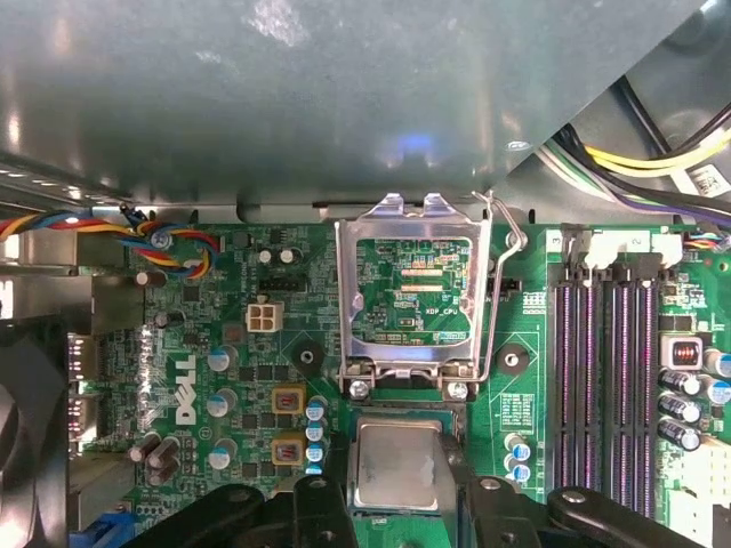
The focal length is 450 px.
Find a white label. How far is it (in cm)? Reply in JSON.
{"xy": [184, 393], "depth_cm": 16.9}
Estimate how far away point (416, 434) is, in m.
0.159
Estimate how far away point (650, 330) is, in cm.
15.6
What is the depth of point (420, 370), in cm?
15.9
